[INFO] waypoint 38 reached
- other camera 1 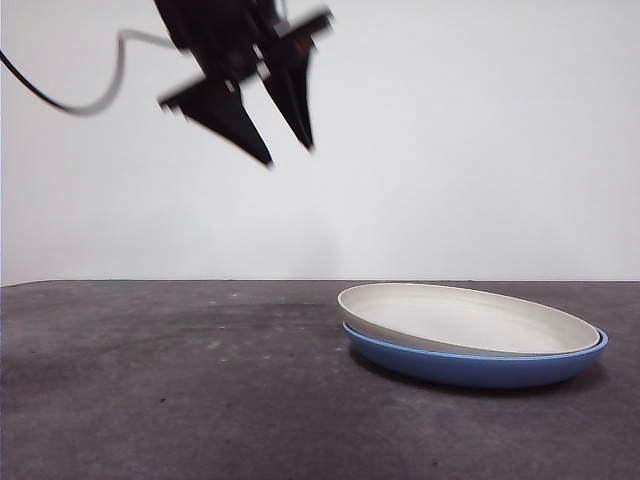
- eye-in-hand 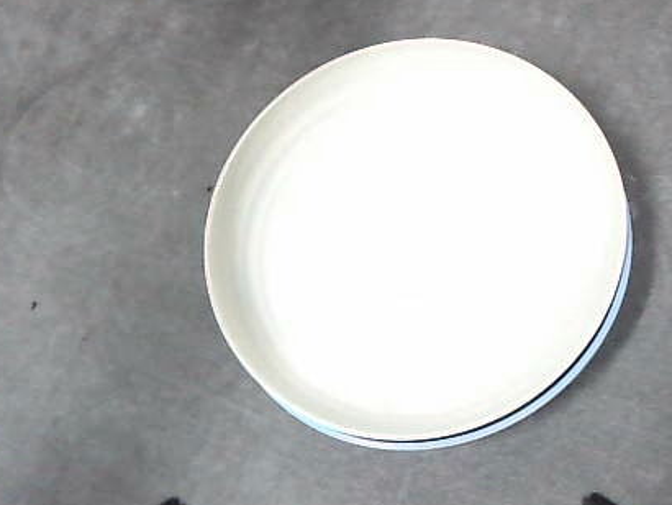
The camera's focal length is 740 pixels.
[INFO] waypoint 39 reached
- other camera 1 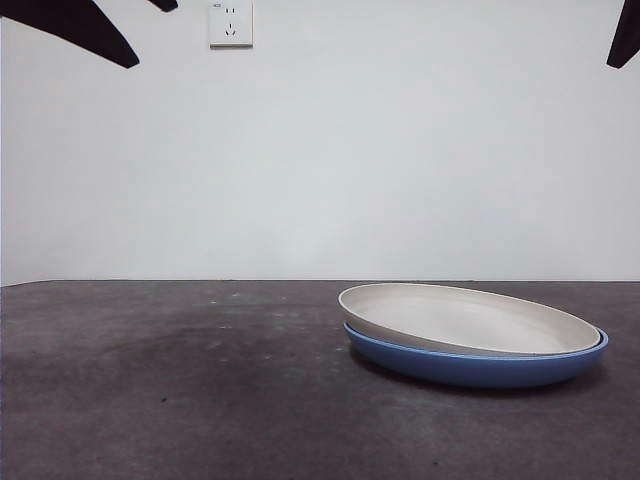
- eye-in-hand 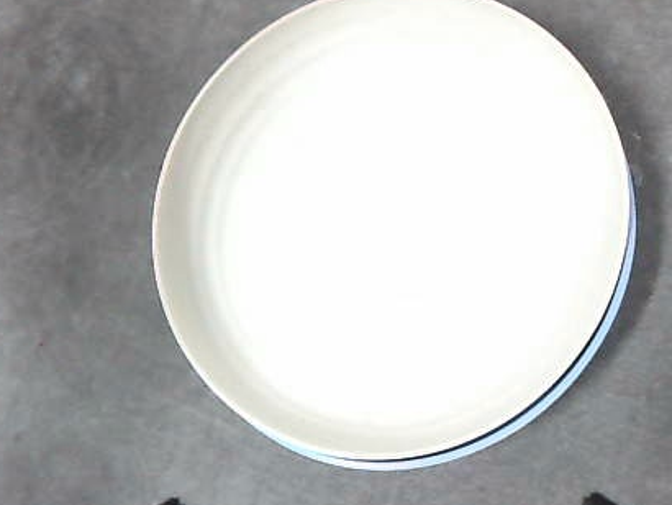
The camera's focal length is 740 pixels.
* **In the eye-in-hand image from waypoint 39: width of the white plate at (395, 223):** 8.1 inches
